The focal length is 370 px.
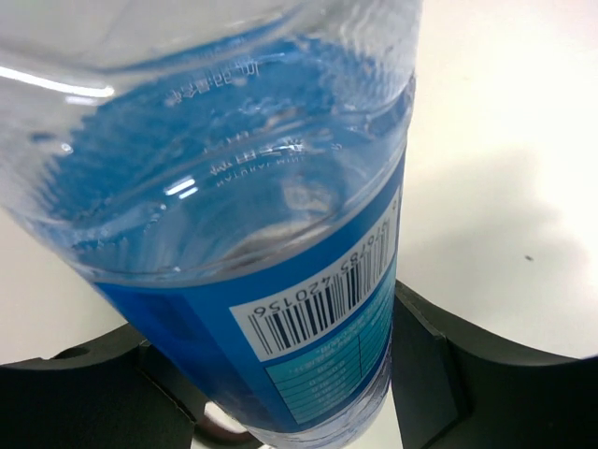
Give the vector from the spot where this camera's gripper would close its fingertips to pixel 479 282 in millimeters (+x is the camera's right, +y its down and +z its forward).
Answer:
(203, 39, 271)

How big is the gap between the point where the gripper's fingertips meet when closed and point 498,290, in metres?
0.34

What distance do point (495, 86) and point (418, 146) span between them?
105 mm

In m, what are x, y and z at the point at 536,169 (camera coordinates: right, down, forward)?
(0.245, -0.063, 0.386)

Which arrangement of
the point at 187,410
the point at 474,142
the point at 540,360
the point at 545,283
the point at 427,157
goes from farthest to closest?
1. the point at 427,157
2. the point at 474,142
3. the point at 545,283
4. the point at 187,410
5. the point at 540,360

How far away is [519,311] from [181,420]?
40.3cm

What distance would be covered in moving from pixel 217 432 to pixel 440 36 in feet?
1.64

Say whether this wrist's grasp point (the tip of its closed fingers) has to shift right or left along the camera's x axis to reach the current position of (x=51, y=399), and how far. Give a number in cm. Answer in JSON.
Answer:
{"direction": "left", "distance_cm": 3.3}

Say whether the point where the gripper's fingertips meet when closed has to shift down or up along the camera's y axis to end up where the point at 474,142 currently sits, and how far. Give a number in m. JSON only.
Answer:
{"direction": "up", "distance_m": 0.121}

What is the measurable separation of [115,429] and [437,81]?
47.8 centimetres

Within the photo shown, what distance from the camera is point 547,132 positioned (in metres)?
0.38

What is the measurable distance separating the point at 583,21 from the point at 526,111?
9.4 centimetres

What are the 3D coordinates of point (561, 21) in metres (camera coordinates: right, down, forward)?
(0.262, -0.212, 0.373)

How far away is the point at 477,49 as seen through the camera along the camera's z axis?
41.8cm

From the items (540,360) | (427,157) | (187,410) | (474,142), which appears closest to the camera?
(540,360)

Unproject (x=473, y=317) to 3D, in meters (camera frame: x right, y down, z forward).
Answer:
(0.194, 0.103, 0.425)

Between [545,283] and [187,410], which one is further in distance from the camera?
[545,283]

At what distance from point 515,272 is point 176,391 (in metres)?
0.40

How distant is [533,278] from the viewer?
39.0cm

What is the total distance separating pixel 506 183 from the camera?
403 millimetres

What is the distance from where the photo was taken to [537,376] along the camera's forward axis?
0.05 meters

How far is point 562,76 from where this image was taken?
14.69 inches

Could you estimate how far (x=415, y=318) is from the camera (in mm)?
99

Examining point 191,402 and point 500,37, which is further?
point 500,37

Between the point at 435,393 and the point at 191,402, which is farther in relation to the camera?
the point at 191,402

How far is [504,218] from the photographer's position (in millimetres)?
405

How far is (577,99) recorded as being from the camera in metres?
0.37
